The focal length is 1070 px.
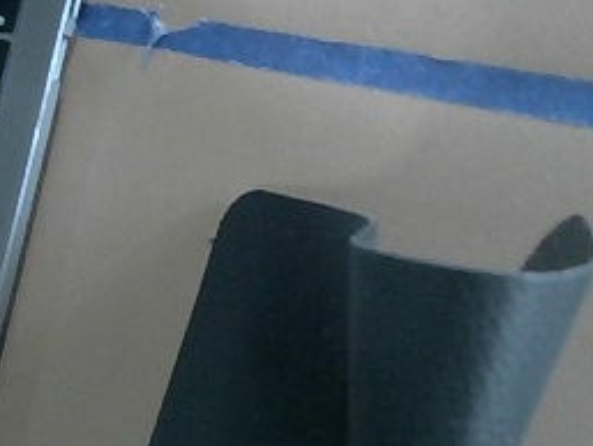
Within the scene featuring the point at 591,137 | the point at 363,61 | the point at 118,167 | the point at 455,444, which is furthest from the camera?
the point at 118,167

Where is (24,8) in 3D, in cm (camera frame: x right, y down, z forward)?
(-7.3, -5.7, 28.4)

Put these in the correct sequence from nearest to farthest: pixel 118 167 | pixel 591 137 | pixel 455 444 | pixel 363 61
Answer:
1. pixel 455 444
2. pixel 591 137
3. pixel 363 61
4. pixel 118 167

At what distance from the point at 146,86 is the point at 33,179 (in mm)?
38

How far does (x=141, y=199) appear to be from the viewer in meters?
0.266

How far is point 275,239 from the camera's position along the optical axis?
24.5 cm

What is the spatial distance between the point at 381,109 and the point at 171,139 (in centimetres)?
5.5

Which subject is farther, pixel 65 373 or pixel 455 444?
pixel 65 373

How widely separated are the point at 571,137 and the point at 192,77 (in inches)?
3.74

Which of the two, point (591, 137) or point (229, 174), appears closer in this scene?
point (591, 137)

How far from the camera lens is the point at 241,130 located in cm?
25.8

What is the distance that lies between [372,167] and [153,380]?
73 mm

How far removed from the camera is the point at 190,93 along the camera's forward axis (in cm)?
26.7

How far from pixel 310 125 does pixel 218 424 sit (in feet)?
0.237

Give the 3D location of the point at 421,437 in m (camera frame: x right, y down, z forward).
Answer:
(0.021, 0.037, 0.183)

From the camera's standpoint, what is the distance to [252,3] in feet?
0.870

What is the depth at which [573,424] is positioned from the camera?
0.215 meters

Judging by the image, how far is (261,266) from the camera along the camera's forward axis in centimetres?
24.5

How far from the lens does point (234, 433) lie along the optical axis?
240 millimetres

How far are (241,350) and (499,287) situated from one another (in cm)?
8.2

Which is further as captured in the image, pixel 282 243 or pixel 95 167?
pixel 95 167

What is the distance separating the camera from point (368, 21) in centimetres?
25.2

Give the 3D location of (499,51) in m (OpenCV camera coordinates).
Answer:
(0.045, -0.038, 0.237)
